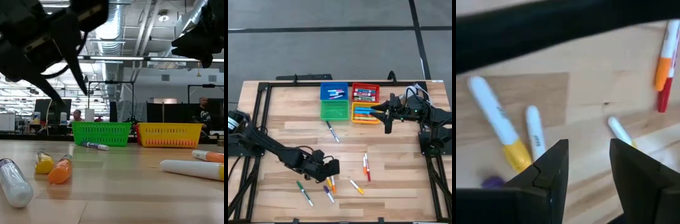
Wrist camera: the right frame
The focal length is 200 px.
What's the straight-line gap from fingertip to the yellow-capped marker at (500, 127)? 0.065 metres
